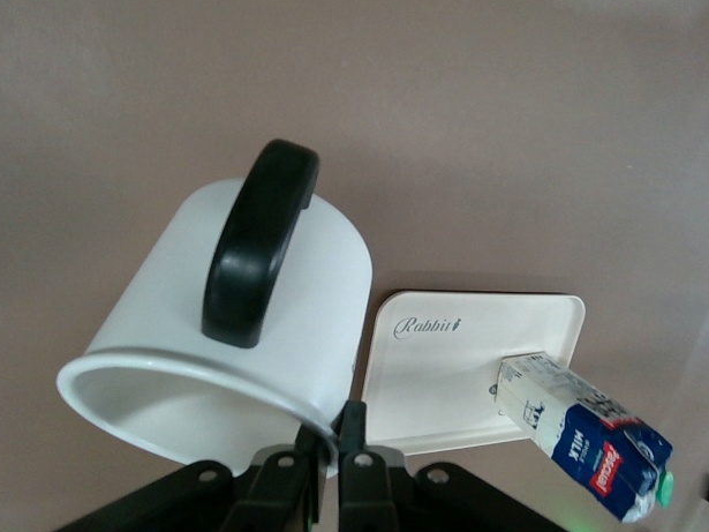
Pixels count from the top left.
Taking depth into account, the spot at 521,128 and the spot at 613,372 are 42.1 cm apart.
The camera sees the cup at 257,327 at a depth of 11.7 cm.
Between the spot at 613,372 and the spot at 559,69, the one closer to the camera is the spot at 559,69.
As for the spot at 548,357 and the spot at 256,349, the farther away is the spot at 548,357.
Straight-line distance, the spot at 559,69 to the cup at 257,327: 49.1 cm.
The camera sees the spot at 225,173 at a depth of 39.5 cm.
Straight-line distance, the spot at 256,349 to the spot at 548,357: 54.8 cm.
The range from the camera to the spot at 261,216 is 11.2 cm.
